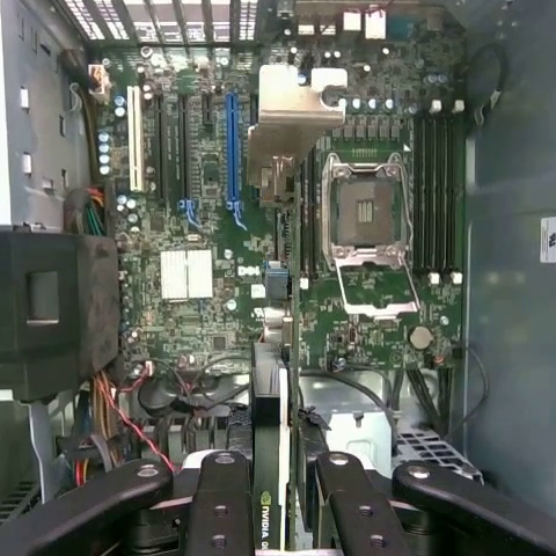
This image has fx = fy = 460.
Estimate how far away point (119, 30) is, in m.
0.358
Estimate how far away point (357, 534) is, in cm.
7.5
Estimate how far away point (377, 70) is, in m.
0.396
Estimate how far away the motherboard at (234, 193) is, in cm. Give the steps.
Physical size ≈ 31.1 cm
Edges: (107, 193), (462, 193)
Apparent size = 462 - 107 = 355 px
Depth = focal length × physical size / apparent size = 460 × 31.1 / 355 = 40.3 cm
